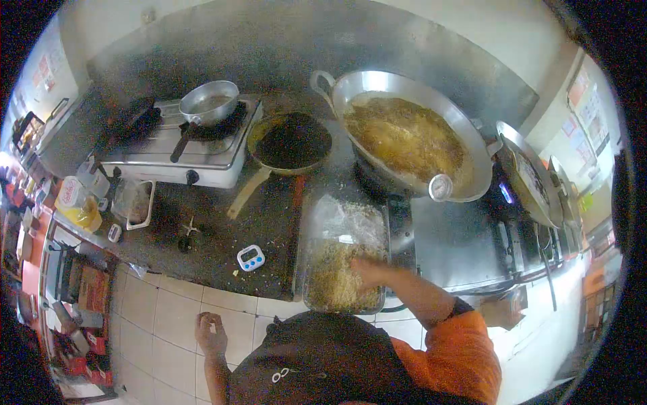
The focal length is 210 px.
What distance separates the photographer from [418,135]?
498 mm

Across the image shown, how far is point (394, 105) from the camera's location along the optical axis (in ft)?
1.869

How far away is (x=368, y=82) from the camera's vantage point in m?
0.589

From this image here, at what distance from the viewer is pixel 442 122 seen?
1.843 ft

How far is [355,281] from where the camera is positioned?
493 millimetres

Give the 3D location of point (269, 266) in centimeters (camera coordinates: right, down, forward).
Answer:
(-10.8, 17.3, 52.5)

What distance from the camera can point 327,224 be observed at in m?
0.576

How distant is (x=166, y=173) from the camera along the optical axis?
0.531 m

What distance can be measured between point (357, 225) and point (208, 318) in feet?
1.521

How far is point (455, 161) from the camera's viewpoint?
1.556ft

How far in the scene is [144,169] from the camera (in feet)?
1.705

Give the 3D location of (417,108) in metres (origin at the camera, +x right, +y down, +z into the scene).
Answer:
(0.361, -0.310, 0.577)

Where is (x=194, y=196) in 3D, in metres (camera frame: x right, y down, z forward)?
(-0.348, -0.014, 0.554)
